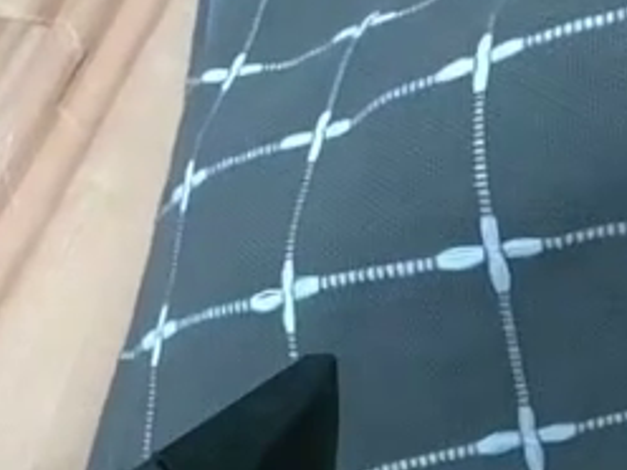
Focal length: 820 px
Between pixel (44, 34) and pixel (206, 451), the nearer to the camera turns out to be pixel (206, 451).
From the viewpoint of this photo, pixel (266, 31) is 21.7 cm away.
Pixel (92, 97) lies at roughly 23.4 cm from the camera.
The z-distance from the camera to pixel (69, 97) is 23.5 cm.
